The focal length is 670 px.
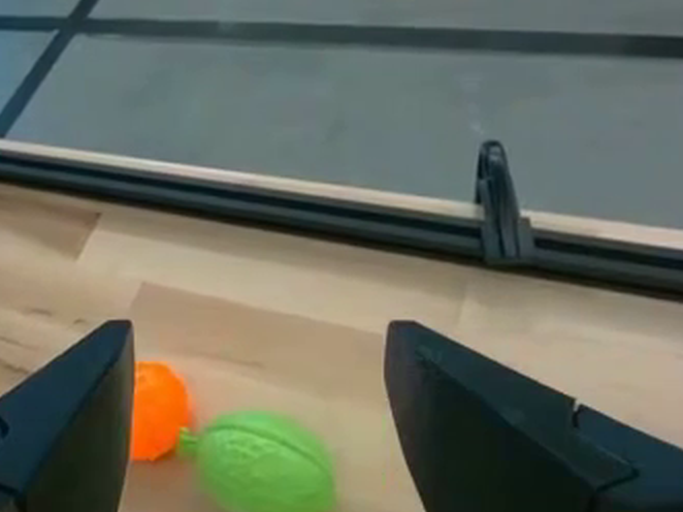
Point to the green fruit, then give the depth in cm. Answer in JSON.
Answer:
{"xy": [265, 467], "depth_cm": 30.7}

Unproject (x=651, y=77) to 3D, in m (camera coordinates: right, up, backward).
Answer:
(0.711, 0.420, -1.717)

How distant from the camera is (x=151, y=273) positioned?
0.42 m

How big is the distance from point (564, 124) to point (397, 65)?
44.4cm

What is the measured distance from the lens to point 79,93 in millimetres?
1911

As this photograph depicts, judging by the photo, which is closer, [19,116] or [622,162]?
[622,162]

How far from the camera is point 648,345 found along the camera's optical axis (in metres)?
0.37

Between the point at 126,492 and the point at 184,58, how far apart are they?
5.842ft

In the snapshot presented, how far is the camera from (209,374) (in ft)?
1.24

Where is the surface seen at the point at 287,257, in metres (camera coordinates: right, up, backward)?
(-0.034, -0.001, -0.416)

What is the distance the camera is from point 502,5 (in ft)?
6.25

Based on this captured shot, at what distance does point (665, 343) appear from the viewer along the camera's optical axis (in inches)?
14.43

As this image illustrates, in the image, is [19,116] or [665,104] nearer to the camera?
[665,104]

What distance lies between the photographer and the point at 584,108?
1.68m

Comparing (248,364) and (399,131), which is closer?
(248,364)

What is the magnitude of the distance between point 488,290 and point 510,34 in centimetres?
160.3

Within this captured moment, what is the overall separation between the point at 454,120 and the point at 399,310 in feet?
4.50

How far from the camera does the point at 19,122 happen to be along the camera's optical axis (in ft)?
6.15
